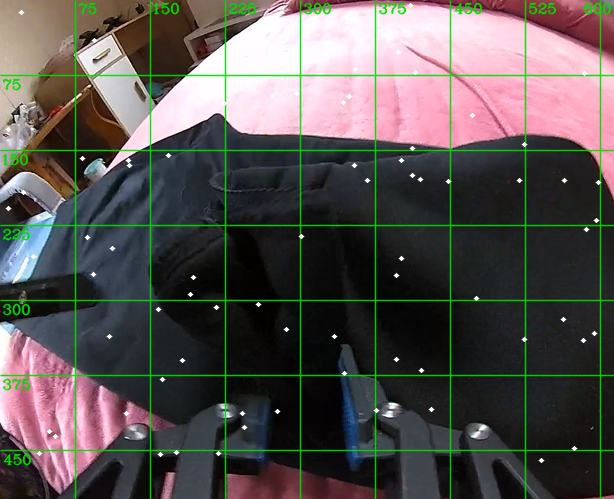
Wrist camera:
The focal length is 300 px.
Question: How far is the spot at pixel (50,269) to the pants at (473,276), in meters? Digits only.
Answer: 0.33

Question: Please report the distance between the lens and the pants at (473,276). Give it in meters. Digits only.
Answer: 0.12

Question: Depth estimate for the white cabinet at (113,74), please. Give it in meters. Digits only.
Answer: 1.06

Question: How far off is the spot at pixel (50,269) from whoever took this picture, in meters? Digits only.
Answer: 0.20

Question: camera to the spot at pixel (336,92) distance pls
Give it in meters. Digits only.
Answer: 0.28

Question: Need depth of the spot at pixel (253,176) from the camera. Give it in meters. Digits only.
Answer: 0.18

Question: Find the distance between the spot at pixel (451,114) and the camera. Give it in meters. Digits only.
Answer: 0.22

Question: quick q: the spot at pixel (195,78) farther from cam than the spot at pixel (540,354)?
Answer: Yes.

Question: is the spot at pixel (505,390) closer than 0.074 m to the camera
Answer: No.

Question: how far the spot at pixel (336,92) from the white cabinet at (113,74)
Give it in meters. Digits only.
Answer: 1.48

